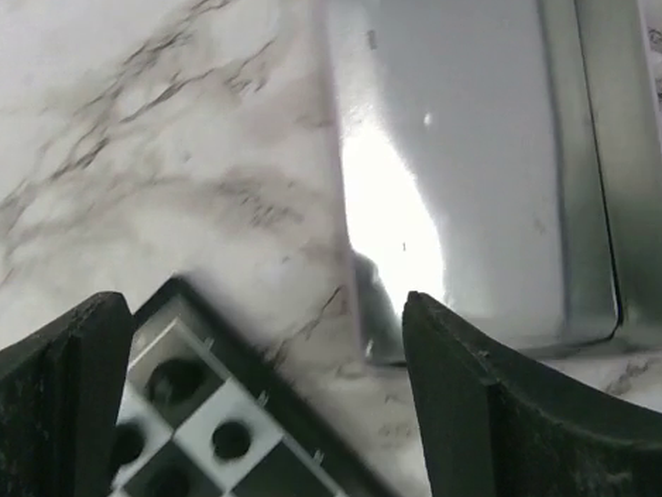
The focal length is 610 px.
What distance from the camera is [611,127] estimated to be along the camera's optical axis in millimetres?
272

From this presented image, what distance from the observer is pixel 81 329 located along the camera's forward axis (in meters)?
0.113

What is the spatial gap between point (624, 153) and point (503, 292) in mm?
81

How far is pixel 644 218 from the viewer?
0.886 feet

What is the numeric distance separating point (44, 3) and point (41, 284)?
0.130 m

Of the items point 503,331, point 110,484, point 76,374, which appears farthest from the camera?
point 503,331

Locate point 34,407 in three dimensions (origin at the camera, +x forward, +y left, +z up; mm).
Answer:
(89, 45, -24)

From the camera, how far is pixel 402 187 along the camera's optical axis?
0.269m

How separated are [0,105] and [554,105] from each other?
249 millimetres

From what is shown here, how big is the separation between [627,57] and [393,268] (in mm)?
139

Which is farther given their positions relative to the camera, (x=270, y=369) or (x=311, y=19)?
(x=311, y=19)

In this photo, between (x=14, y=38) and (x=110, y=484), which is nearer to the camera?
(x=110, y=484)

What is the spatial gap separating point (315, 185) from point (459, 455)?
181 millimetres

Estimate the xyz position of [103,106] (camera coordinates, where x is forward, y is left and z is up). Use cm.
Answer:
(26.9, 10.3, 6.4)

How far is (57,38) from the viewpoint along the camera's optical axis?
27.0cm

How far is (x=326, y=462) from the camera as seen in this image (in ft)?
0.815

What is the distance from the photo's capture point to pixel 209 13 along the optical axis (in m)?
0.272

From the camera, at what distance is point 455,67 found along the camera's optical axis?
27.2cm

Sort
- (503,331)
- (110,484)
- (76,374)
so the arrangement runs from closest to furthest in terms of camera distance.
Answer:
(76,374) → (110,484) → (503,331)

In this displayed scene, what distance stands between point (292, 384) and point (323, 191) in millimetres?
85

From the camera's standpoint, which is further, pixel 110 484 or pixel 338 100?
pixel 338 100

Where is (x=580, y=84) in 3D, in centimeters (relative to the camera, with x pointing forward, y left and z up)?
(27.3, -10.9, 7.2)

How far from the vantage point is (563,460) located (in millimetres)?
64
